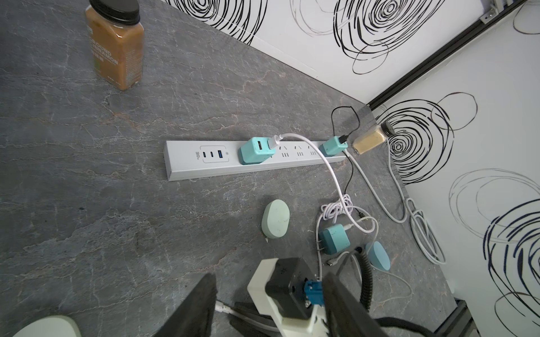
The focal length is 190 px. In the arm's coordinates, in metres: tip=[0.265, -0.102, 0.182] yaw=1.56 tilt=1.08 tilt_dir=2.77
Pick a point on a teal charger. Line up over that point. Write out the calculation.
Teal charger: pixel (256, 151)
Spot straight below the gripper: (186, 279)
Error right in the image ≈ 0.047 m
Error up in the image ≈ 0.148 m
Image right, in the arm's axes = (cos(yaw), sin(yaw)) = (cos(1.56), sin(1.56)) = (0.011, 1.000)
Image up, in the arm's axes = (-sin(yaw), cos(yaw)) = (-1.000, 0.011)
Move = error right * image right + error up * image up = 0.047 * (0.011, 1.000) + 0.148 * (-1.000, 0.011) = (-0.147, 0.049) m
Goal = tip + move = (0.265, -0.102) + (-0.147, 0.049) = (0.118, -0.053) m
Distance to move = sqrt((-0.147)^2 + 0.049^2) = 0.155 m
Lined up before the move (within 0.02 m)? 0.155 >= 0.02, so no
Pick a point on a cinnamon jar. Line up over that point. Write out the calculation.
Cinnamon jar: pixel (115, 27)
Spot straight below the gripper: (186, 279)
Error right in the image ≈ -0.137 m
Error up in the image ≈ 0.228 m
Image right, in the arm's axes = (cos(yaw), sin(yaw)) = (cos(1.56), sin(1.56)) = (0.011, 1.000)
Image up, in the arm's axes = (-sin(yaw), cos(yaw)) = (-1.000, 0.011)
Move = error right * image right + error up * image up = -0.137 * (0.011, 1.000) + 0.228 * (-1.000, 0.011) = (-0.230, -0.134) m
Goal = tip + move = (0.265, -0.102) + (-0.230, -0.134) = (0.035, -0.236) m
Distance to move = sqrt((-0.230)^2 + (-0.134)^2) = 0.266 m
Lined up before the move (within 0.02 m)? 0.266 >= 0.02, so no
